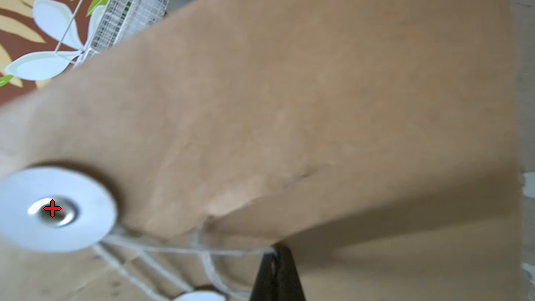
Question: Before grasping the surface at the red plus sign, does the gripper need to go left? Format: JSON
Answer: {"answer": true}

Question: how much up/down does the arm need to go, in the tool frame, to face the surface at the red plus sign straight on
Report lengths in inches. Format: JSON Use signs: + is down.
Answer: {"down_in": -1.5}

